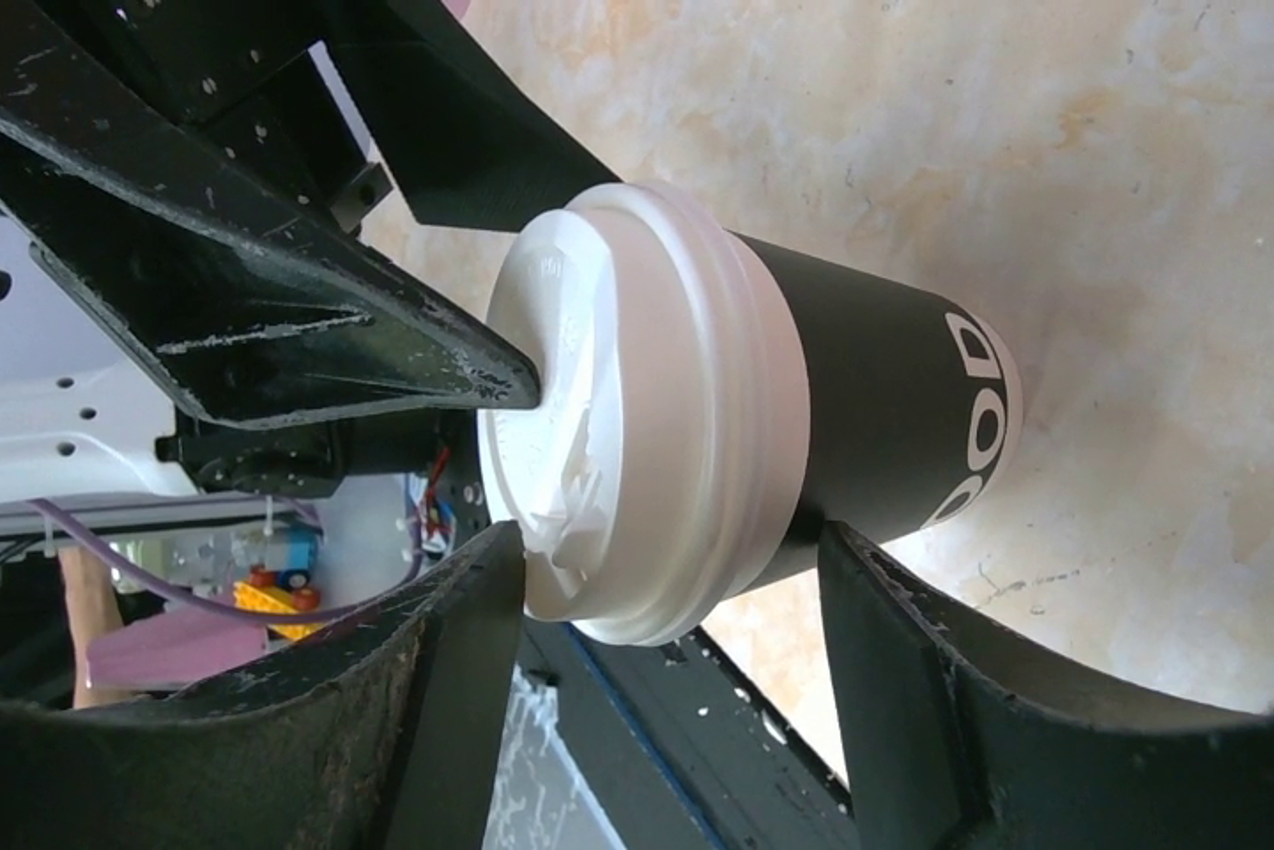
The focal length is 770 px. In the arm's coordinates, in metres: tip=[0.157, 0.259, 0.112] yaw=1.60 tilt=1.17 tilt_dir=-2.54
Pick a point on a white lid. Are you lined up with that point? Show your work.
White lid: pixel (644, 473)
Going straight down, the gripper lands at: (673, 535)
Offset right in the picture ≈ 0.018 m (as if seen from straight overhead; perspective puts the point's pixel left of the landing spot)
Offset up in the picture ≈ 0.012 m
Picture right, in the arm's axes = (cos(yaw), sin(yaw)) = (cos(1.60), sin(1.60)) = (-0.029, 1.000)
Picture up, in the arm's axes = (-sin(yaw), cos(yaw)) = (-1.000, -0.029)
Move = offset right × picture right + offset up × picture up = 0.018 × (-0.029, 1.000) + 0.012 × (-1.000, -0.029) = (-0.013, 0.018) m
Goal = tip + move = (0.157, 0.259) + (-0.013, 0.018) = (0.144, 0.277) m
Length of the move = √((-0.013)² + 0.018²) = 0.022 m
Lined up (within 0.02 m)? 0.022 ≥ 0.02, so no
